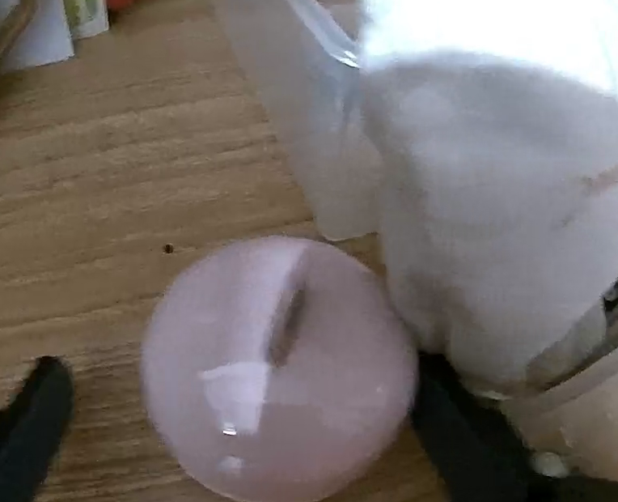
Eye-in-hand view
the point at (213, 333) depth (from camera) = 90 millimetres.
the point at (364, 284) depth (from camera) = 105 millimetres.
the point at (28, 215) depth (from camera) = 153 millimetres.
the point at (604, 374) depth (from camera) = 81 millimetres.
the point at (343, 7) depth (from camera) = 254 millimetres.
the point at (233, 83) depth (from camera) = 203 millimetres.
